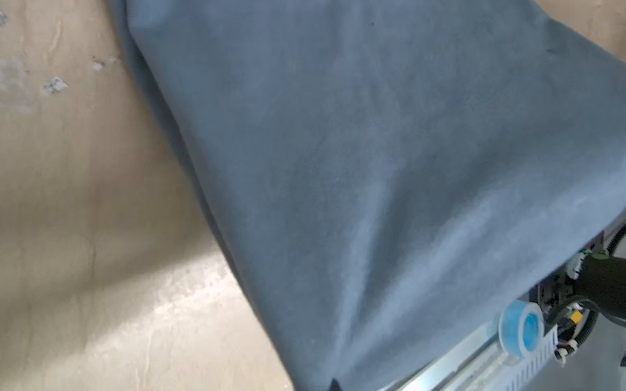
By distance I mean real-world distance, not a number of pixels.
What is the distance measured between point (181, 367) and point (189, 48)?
0.128 meters

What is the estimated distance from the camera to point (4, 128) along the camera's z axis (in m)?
0.112

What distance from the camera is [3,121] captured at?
0.365ft

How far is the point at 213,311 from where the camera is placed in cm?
15.7

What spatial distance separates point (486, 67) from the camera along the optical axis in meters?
0.154

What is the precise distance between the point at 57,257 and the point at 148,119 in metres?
0.058

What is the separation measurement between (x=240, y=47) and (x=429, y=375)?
26.1 centimetres

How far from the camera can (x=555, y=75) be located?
149 mm

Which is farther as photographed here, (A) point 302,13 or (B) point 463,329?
(A) point 302,13

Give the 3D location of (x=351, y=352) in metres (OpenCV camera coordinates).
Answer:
(0.011, 0.044, 0.097)

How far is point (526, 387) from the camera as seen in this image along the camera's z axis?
36.4 cm

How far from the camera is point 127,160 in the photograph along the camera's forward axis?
5.19 inches

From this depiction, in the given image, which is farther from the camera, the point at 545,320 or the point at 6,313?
the point at 545,320

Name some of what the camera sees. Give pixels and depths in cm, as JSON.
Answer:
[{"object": "slate blue-grey t-shirt", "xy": [373, 149], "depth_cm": 12.1}]

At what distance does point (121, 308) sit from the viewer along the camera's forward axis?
135 mm

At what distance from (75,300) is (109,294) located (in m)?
0.011

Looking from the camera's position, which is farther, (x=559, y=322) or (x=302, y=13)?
(x=559, y=322)

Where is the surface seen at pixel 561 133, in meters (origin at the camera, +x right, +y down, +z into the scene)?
(0.098, -0.023, 0.131)
